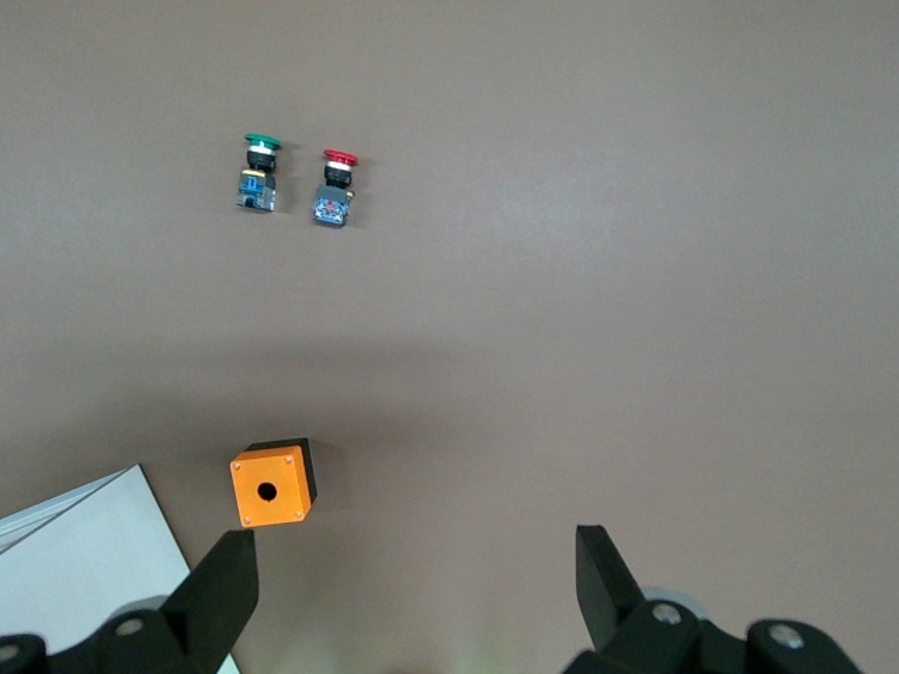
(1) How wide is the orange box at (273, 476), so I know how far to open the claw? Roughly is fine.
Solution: Around 9 centimetres, I'd say.
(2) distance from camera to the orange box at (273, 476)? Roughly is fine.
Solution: Roughly 60 centimetres.
